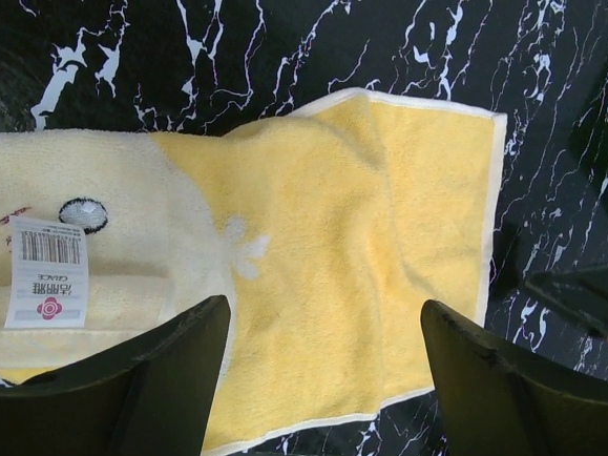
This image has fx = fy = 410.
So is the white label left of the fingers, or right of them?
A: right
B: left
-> B
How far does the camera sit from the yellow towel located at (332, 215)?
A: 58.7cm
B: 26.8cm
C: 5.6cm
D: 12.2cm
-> B
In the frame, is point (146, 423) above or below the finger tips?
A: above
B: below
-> B
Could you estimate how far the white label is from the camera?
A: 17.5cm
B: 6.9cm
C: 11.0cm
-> A
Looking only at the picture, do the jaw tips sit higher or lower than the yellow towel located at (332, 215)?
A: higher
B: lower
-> B
